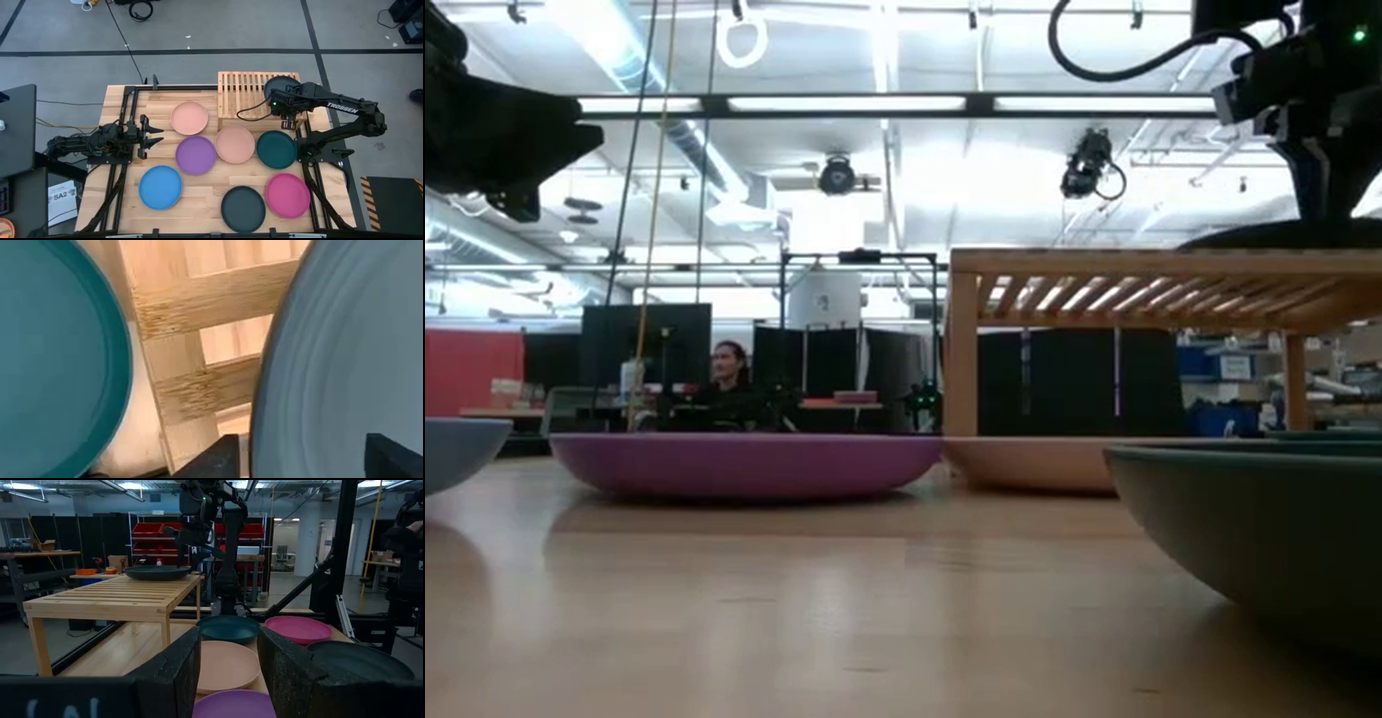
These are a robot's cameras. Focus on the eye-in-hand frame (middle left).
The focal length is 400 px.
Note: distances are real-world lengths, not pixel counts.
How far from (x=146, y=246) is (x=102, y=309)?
0.164m

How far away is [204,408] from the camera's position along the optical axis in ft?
0.400

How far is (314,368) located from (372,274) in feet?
0.099

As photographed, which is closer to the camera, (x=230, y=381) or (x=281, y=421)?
(x=281, y=421)

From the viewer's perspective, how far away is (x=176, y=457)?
127 millimetres

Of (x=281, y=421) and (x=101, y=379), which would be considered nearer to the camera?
(x=281, y=421)

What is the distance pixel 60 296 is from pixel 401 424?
21.9 cm

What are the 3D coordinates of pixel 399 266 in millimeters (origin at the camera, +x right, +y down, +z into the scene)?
(54, -27, 107)

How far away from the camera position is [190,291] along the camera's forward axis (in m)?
0.112

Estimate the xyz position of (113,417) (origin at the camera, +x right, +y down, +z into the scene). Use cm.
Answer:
(-6.3, 3.9, 26.9)

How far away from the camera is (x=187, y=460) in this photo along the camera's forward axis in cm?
12.7

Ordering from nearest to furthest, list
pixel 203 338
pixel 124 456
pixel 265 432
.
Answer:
pixel 265 432, pixel 203 338, pixel 124 456

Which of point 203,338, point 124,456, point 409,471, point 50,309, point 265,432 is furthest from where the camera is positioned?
point 124,456

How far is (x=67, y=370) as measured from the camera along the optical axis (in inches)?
10.92

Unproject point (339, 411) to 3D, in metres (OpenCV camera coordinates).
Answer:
(0.039, 0.016, 0.114)

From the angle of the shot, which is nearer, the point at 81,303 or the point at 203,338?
the point at 203,338

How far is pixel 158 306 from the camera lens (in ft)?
0.364

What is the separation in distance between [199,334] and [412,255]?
6.6 centimetres

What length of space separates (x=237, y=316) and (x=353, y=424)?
0.049 m

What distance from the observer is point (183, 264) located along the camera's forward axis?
10.9cm

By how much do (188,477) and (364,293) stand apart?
6.8 cm

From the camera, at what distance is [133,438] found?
0.302m

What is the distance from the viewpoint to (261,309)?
0.119m
